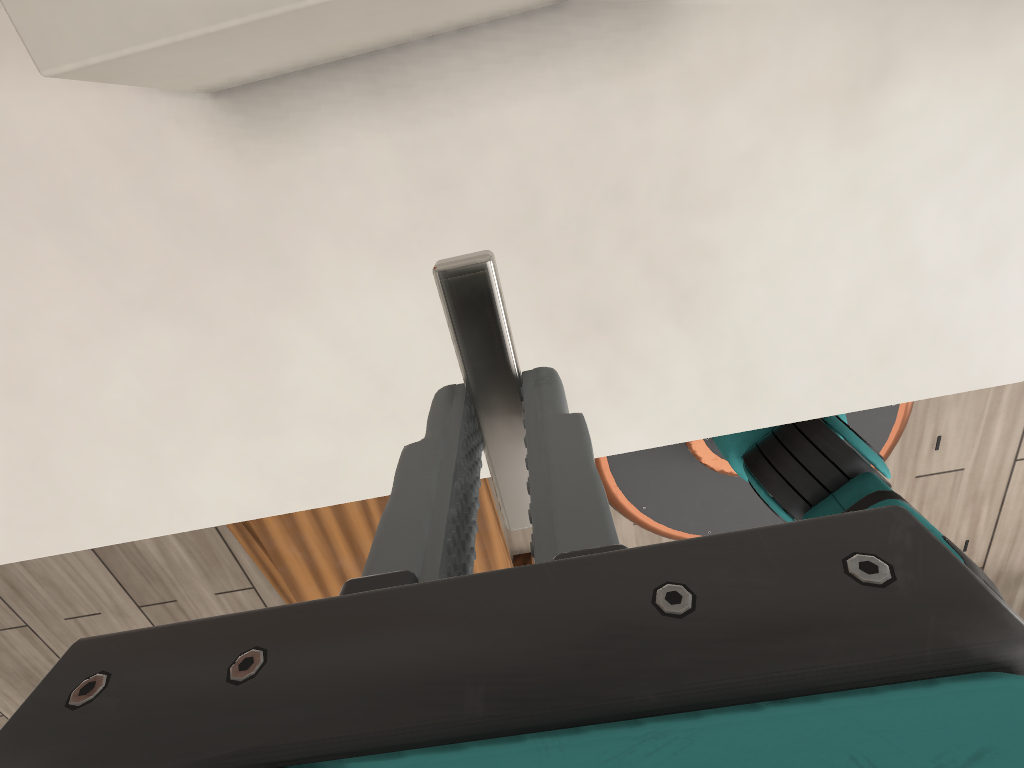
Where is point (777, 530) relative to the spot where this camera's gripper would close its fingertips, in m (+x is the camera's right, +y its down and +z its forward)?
(0.035, 0.011, -0.091)

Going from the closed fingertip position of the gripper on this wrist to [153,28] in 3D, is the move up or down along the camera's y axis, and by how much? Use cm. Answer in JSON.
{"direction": "up", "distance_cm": 13.6}

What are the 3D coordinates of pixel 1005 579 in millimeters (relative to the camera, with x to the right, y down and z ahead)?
(1663, 659, 1704)

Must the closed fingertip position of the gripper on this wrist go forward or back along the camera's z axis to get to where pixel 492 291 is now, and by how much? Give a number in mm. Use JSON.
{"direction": "back", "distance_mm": 24}

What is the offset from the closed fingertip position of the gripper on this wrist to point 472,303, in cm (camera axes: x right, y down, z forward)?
(-0.7, -2.7, -2.3)

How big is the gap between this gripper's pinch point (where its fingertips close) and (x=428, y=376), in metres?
0.24

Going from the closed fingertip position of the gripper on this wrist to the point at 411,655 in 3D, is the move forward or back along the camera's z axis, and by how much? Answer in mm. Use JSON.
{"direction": "back", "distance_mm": 96}

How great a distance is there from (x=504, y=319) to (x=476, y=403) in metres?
0.03

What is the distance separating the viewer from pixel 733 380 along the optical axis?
1.276ft

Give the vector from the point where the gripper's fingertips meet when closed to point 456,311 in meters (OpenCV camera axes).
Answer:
(-0.011, -0.025, -0.022)

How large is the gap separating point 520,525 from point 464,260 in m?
0.09

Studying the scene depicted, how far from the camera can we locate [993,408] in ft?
4.58

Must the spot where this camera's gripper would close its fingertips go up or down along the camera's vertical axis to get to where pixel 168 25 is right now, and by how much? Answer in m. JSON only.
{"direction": "up", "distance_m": 0.137}

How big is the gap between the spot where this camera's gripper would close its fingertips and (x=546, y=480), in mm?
56

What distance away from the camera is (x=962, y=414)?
1404mm

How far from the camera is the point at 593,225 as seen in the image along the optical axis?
0.34m

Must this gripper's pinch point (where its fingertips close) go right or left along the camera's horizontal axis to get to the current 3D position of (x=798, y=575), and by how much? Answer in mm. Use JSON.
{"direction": "right", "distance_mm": 34}

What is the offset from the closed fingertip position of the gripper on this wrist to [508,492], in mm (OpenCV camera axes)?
(2, 28, 5)

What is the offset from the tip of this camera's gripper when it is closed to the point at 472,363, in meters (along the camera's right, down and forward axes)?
(-0.008, -0.012, -0.015)

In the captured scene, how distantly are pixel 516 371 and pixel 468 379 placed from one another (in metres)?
0.01
